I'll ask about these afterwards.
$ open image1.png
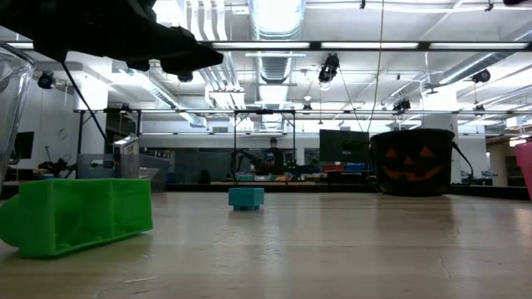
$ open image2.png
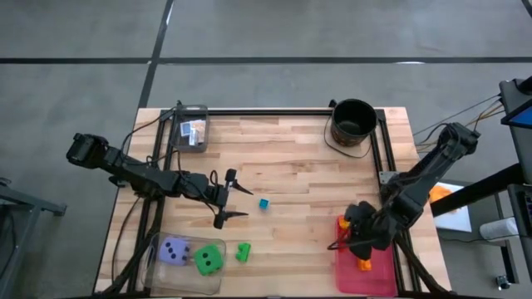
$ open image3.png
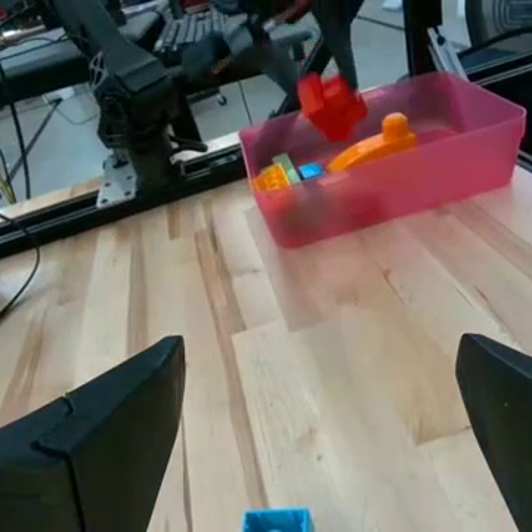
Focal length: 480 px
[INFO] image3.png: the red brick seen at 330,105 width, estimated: 4 centimeters.
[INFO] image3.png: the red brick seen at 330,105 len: 6 centimeters.
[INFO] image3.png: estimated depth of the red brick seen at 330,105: 38 centimeters.
